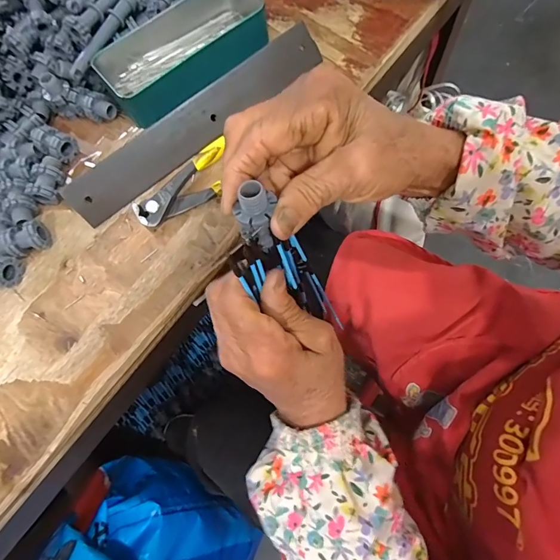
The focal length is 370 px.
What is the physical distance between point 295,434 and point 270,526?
0.204 ft

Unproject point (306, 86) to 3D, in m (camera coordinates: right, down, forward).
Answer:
(0.013, -0.093, 0.177)

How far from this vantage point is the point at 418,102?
1.863 feet

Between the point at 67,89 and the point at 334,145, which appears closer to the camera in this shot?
the point at 334,145

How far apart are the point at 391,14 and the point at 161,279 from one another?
0.33 meters

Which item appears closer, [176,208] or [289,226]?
[289,226]

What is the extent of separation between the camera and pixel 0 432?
25.5cm

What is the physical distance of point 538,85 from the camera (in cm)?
131.3

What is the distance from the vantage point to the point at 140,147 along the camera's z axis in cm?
30.2

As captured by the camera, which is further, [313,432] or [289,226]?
[313,432]

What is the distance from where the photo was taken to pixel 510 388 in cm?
32.8

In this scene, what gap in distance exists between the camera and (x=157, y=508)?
20.20 inches

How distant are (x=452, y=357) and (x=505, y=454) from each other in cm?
11.3

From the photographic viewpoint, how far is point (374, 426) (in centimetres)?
25.9

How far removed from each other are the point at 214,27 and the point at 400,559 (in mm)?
468

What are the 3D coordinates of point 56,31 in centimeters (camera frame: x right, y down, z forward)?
(-19.0, -21.1, 31.2)

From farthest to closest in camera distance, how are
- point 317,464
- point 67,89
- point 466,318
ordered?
point 466,318 → point 67,89 → point 317,464

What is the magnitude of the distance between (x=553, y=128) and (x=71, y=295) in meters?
0.36

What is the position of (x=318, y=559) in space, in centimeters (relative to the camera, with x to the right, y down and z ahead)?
(2.3, 16.8, 22.2)

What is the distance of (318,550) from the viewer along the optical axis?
0.22 meters

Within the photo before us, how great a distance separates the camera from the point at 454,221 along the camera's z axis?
0.25 meters

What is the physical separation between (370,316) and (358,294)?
0.03m

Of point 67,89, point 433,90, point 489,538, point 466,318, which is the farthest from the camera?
point 433,90
